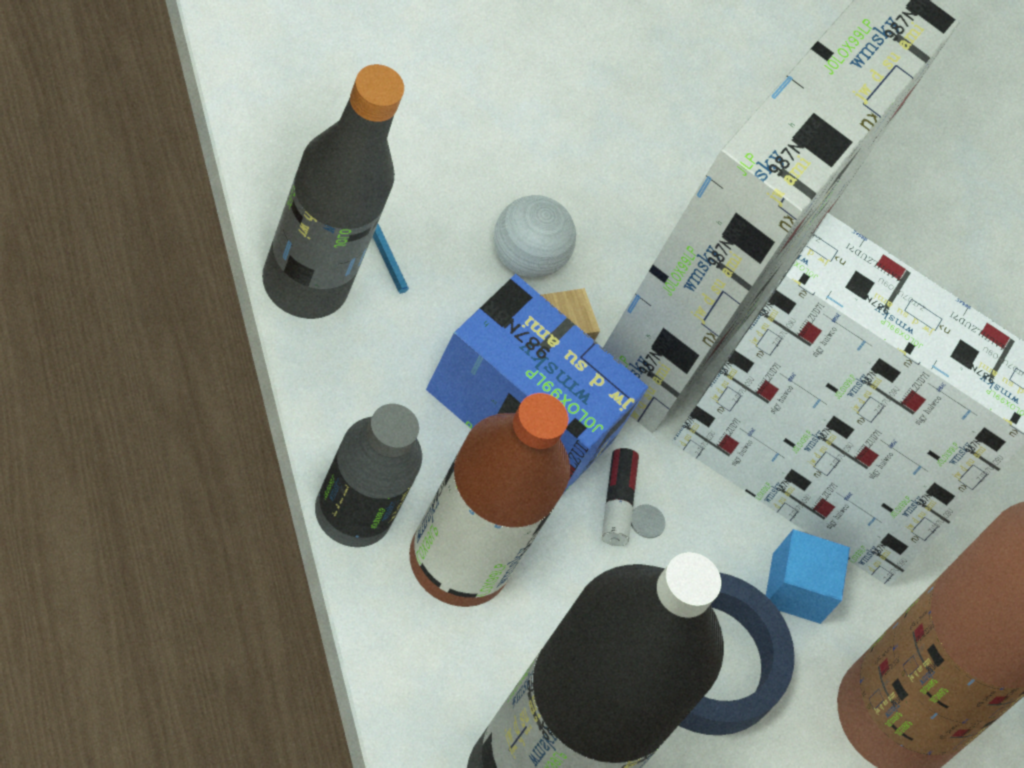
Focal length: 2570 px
dist the bottle @ <613, 672> to the box @ <772, 193>:
1.0 ft
camera depth of the cube @ <807, 576>:
5.5 ft
depth to pixel <214, 241>:
8.7 ft
dist pixel <232, 737> to the cube @ <807, 576>:
2.9 ft
Distance (pixel <699, 361>, pixel <214, 241>):
3.6 ft
the bottle @ <613, 672> camera range:
4.5 ft
the box @ <772, 193> depth value:
4.9 ft
